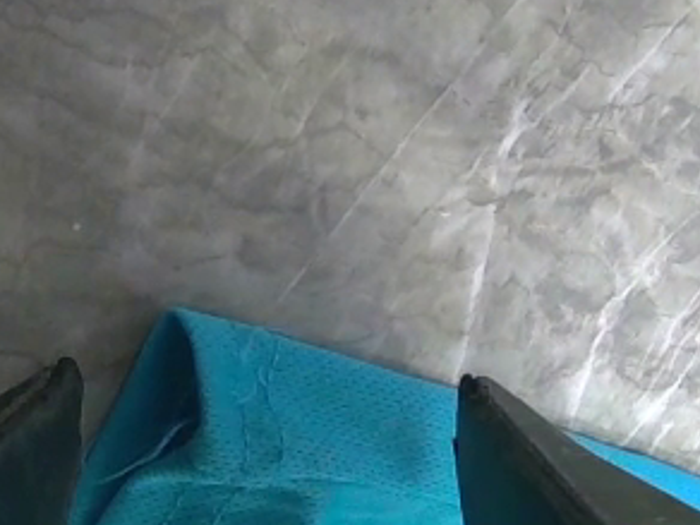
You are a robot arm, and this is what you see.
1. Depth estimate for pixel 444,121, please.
17 cm
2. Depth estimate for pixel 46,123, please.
14 cm
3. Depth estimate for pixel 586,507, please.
9 cm
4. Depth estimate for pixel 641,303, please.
20 cm
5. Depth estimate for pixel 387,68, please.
16 cm
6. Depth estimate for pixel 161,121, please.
15 cm
